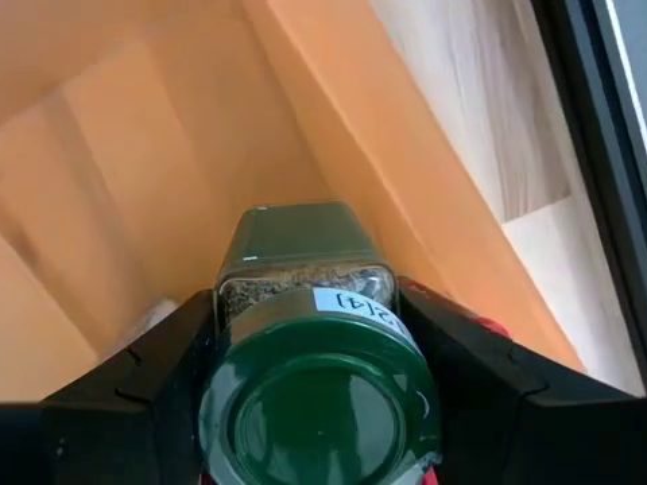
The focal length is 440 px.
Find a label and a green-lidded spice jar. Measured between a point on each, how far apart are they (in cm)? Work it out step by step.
Label: pixel (333, 301), depth ≈ 8.2 cm
Green-lidded spice jar: pixel (321, 406), depth ≈ 7.6 cm
Offset across the image ≈ 1.8 cm
Depth offset = 8.2 − 7.6 = 0.6 cm
Total distance = √(offset across the image² + depth offset²) = √(1.8² + 0.6²) = 1.9 cm
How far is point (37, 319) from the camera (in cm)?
21.5
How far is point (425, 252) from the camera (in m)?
0.229
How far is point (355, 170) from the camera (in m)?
0.221
